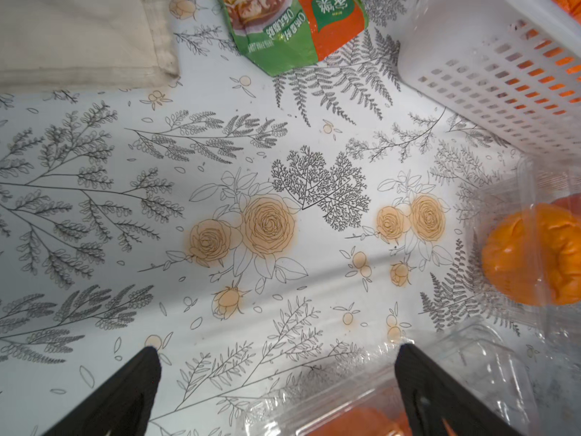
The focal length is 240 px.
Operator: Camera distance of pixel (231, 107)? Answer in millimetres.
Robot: 176 mm.
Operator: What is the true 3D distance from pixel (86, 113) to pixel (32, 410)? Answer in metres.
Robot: 0.16 m.
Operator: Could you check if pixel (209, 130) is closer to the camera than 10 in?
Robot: Yes.
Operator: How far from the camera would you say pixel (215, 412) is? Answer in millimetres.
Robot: 147 mm.
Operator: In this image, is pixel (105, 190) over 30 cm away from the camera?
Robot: No.
